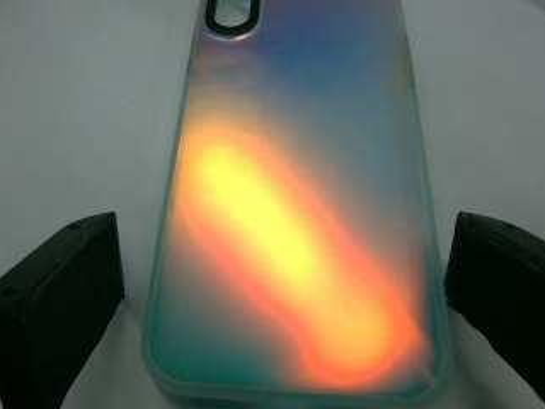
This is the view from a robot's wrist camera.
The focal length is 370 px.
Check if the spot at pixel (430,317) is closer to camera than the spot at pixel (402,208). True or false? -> True.
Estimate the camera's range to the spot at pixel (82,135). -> Approximately 5.0 inches.
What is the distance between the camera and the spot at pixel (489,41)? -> Approximately 5.6 inches.
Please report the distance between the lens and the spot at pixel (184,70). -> Approximately 5.5 inches.
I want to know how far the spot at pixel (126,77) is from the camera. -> Approximately 5.4 inches.
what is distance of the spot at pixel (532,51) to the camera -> Approximately 5.6 inches.
